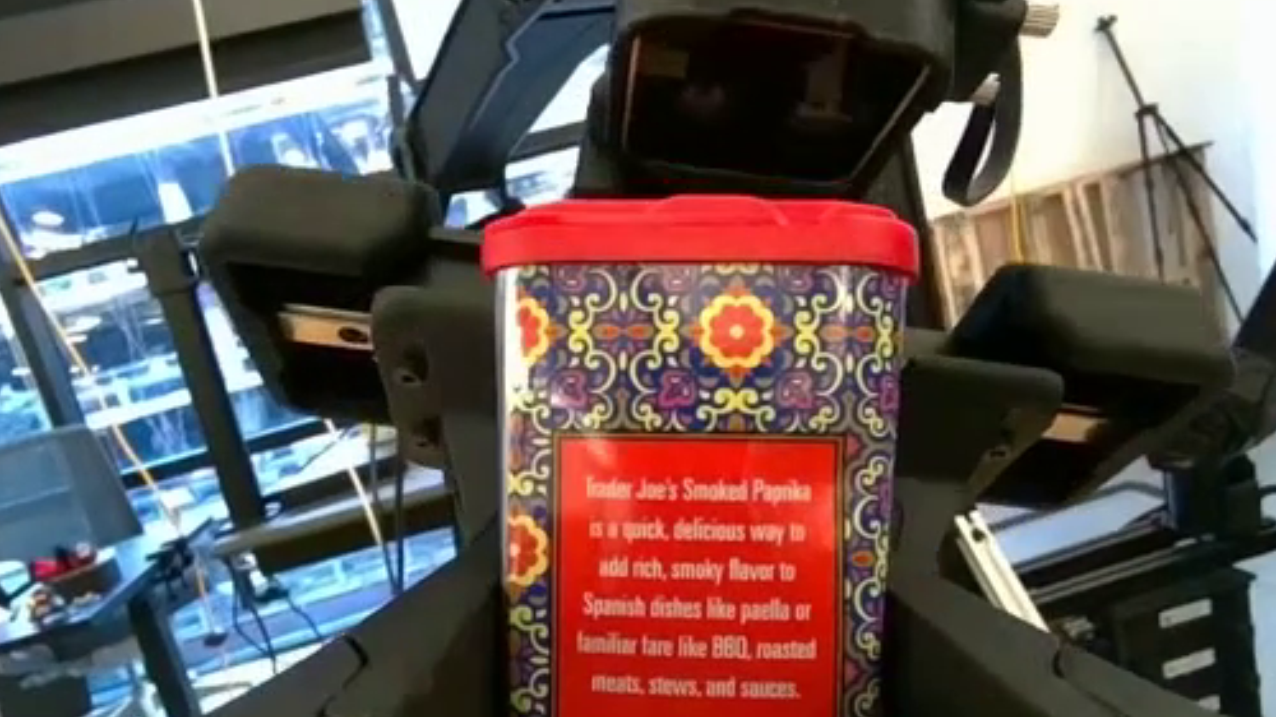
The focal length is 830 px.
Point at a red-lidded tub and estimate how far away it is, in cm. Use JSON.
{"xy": [703, 307], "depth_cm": 8.3}
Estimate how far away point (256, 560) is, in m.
1.076
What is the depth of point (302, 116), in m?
2.801
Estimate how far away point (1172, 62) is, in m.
3.243
